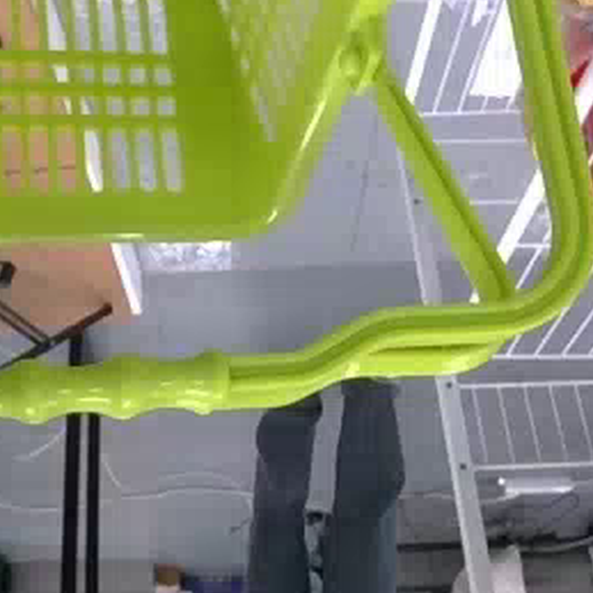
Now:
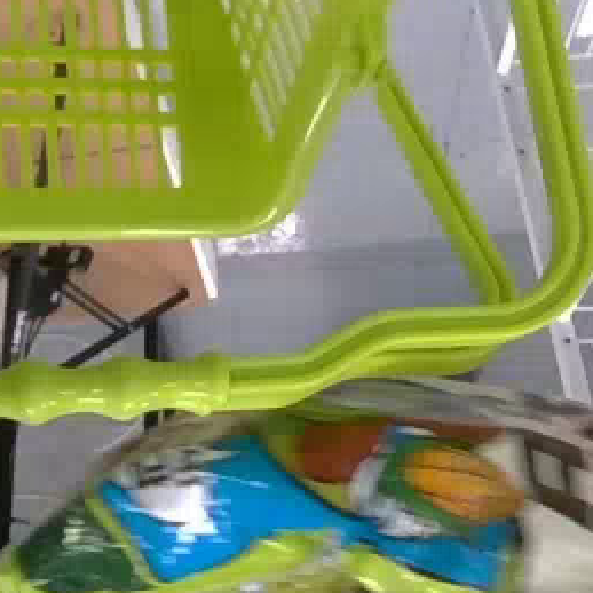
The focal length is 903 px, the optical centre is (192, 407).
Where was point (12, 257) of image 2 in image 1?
out of view
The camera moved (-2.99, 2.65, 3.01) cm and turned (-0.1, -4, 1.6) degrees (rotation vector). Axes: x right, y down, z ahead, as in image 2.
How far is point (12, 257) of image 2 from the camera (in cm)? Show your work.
Same point in image 1: out of view, so can't triangulate
Depth by eye ≈ 141.8 cm
